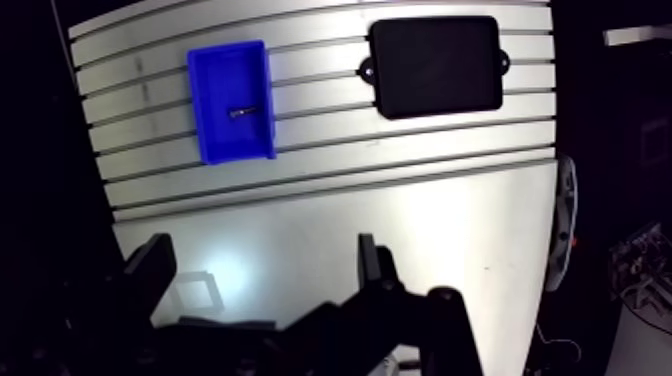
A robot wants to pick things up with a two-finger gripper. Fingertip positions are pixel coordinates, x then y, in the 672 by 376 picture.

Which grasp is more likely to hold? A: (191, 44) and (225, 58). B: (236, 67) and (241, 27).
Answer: B

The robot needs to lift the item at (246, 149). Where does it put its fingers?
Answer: [[252, 98], [285, 98]]

